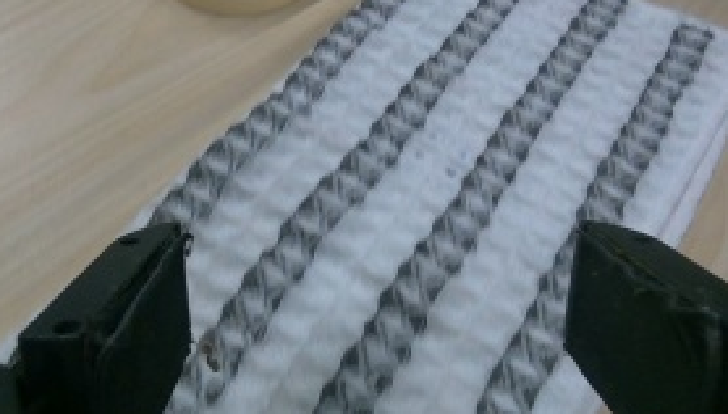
**Which is at less depth: pixel (x=388, y=237) or pixel (x=593, y=124)?**
pixel (x=388, y=237)

**Which is at less depth: pixel (x=352, y=336) or pixel (x=650, y=174)?**
pixel (x=352, y=336)

**Which is at less depth: pixel (x=655, y=313) or pixel (x=276, y=51)?**
pixel (x=655, y=313)

**Distance, pixel (x=650, y=174) to pixel (x=593, y=124)? Use centimeters.**
approx. 2.6 cm

**How far is pixel (x=619, y=148) from where the picture was taken? Use centimeters.**
approx. 20.3 cm

**How far do you reckon pixel (x=276, y=51) is from pixel (x=619, y=148)? Use centimeters.**
approx. 12.9 cm

